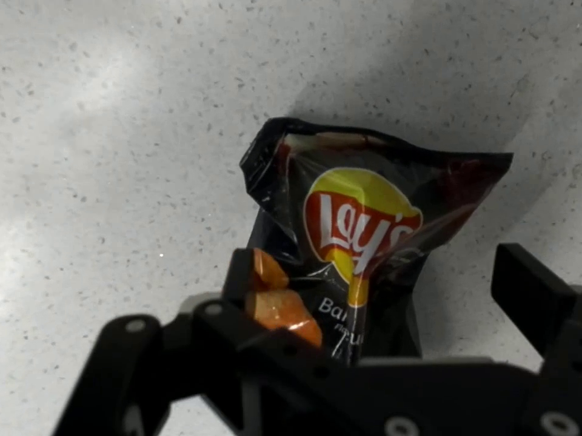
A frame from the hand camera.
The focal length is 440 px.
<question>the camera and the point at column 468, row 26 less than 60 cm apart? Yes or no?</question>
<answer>yes</answer>
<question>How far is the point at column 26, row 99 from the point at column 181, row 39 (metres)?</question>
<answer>Roughly 0.080 m in a straight line.</answer>
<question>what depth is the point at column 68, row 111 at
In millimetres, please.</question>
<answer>215 mm from the camera.</answer>
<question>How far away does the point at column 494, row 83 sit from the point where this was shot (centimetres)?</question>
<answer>Somewhere near 23.1 cm.</answer>
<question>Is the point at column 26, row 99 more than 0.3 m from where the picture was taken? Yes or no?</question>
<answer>no</answer>
